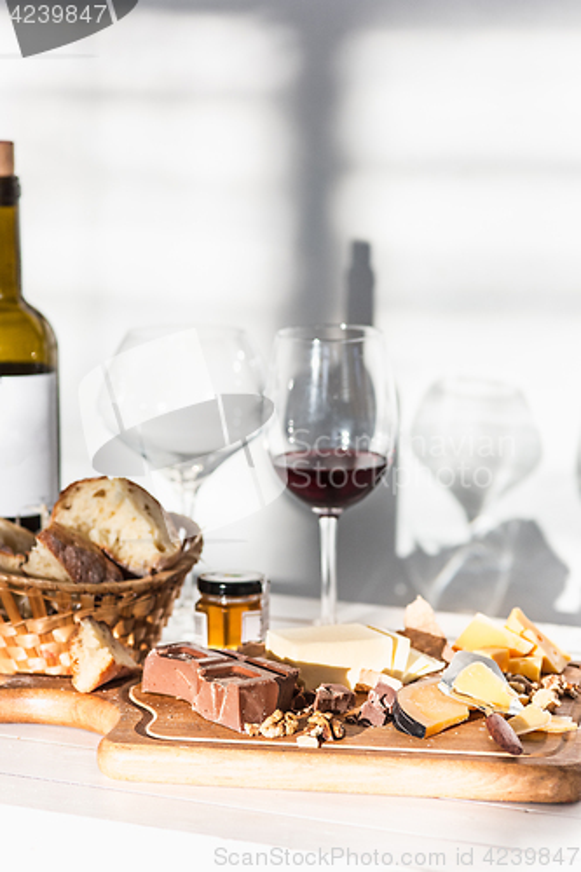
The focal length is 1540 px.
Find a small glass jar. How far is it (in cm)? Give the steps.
Pixel: (231, 609)
Edges: (203, 646), (259, 572)
Apparent size = sqrt((259 - 203)^2 + (646 - 572)^2) = 93 px
Actual size ≈ 6.5 cm
Depth = focal length * actual size / apparent size = 1540 * 6.5 / 93 = 107.6 cm
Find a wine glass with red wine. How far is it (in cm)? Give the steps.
Pixel: (330, 426)
Edges: (330, 325), (330, 621)
Apparent size = 621 - 325 = 296 px
Actual size ≈ 21.4 cm
Depth = focal length * actual size / apparent size = 1540 * 21.4 / 296 = 111.3 cm
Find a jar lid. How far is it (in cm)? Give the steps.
Pixel: (231, 583)
Edges: (198, 583), (262, 583)
Apparent size = 262 - 198 = 64 px
Actual size ≈ 4.5 cm
Depth = focal length * actual size / apparent size = 1540 * 4.5 / 64 = 108.3 cm
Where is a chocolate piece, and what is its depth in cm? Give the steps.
Pixel: (220, 682)
Edges: (143, 667), (292, 696)
Apparent size = sqrt((292 - 143)^2 + (696 - 667)^2) = 152 px
Actual size ≈ 9.2 cm
Depth = focal length * actual size / apparent size = 1540 * 9.2 / 152 = 93.2 cm
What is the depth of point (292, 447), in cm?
111.2
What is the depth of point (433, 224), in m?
1.243
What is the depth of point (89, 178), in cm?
133.7
